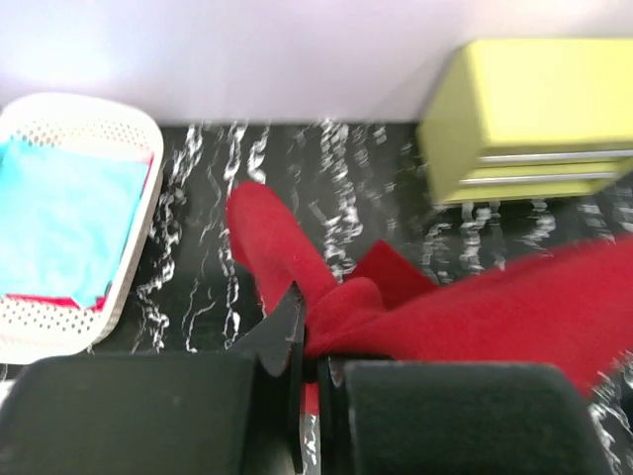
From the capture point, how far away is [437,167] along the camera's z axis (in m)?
0.614

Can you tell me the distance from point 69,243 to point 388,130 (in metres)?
0.530

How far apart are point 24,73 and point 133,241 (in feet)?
0.953

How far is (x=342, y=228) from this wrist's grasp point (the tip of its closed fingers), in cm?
46.2

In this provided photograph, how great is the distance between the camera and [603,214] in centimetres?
64.7

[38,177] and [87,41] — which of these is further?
[38,177]

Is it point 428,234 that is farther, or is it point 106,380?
point 428,234

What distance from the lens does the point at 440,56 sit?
1.792 ft

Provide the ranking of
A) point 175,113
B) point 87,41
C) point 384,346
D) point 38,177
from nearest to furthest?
1. point 384,346
2. point 87,41
3. point 38,177
4. point 175,113

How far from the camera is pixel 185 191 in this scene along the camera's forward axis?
0.611 m

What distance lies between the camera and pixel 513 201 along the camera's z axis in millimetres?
644

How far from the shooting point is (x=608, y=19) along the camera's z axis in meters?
0.504

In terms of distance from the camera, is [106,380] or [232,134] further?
[232,134]

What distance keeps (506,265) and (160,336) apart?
52.4 cm

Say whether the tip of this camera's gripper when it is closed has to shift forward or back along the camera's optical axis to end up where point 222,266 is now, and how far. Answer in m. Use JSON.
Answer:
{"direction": "forward", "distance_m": 0.424}

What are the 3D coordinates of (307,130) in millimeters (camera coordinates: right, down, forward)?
(-19, -192, 666)

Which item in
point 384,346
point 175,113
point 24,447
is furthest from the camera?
point 175,113

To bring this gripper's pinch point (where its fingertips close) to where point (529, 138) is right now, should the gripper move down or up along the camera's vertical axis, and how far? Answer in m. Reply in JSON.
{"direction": "up", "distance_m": 0.145}

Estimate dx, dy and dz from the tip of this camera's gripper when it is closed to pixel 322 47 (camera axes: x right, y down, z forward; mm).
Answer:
(9, -281, 367)

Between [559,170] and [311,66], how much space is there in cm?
39.9

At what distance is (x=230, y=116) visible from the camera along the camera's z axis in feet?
2.112

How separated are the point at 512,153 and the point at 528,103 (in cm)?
6.3

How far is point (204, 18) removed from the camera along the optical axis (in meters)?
0.464

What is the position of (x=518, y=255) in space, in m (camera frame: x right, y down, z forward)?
(0.320, 0.023, 0.611)

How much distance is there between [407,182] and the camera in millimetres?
644

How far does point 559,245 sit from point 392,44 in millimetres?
414

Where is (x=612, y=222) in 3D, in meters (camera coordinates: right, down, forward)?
(0.497, -0.032, 0.643)
